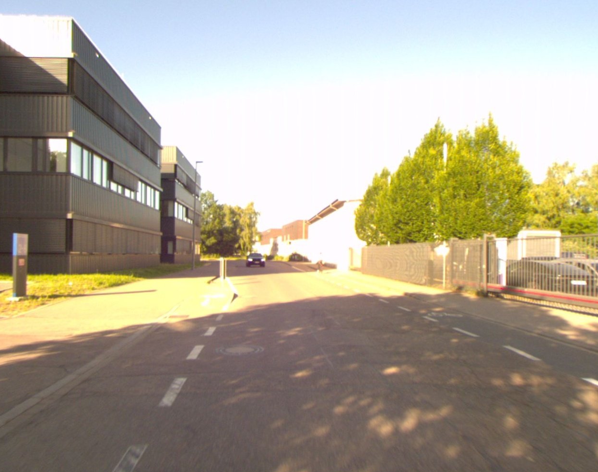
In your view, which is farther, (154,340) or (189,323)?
(189,323)

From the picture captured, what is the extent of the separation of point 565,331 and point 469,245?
765 centimetres

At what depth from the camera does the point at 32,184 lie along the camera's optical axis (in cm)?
1976

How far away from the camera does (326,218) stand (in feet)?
177

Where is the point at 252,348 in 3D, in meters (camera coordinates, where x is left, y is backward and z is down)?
(0.87, -7.70, 2.02)

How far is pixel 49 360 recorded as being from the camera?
679cm

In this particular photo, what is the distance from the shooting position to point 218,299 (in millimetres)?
15148

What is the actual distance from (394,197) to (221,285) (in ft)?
33.0

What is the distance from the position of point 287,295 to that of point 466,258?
7055 millimetres

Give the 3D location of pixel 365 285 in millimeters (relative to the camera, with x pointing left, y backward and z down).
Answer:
(-3356, -23081, 2651)

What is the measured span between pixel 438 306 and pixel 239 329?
765 centimetres

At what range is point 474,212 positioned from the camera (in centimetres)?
1758

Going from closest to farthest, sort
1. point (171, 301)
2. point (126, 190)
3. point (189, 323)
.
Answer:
point (189, 323) → point (171, 301) → point (126, 190)

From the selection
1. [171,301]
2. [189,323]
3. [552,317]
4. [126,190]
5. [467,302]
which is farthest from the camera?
[126,190]

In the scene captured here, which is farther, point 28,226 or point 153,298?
point 28,226

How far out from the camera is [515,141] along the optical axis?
729 inches

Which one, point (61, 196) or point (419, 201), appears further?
point (419, 201)

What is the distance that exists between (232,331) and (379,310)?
5429mm

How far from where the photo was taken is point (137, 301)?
1372 centimetres

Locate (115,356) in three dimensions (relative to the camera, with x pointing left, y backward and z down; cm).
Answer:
(320, -726, 209)

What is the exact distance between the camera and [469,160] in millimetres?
17847

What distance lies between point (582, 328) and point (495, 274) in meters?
5.55

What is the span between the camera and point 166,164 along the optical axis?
41.1 meters
